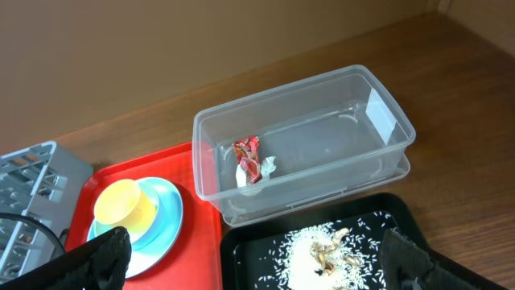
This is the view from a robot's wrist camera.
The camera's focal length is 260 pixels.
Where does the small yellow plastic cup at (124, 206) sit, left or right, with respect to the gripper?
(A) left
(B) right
A

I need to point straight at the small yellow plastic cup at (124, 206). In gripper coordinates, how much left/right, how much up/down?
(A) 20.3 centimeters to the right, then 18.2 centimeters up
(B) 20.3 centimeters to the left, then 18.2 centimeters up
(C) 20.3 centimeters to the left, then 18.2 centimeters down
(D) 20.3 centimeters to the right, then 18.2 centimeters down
C

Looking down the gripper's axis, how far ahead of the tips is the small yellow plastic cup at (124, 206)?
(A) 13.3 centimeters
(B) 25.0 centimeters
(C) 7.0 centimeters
B

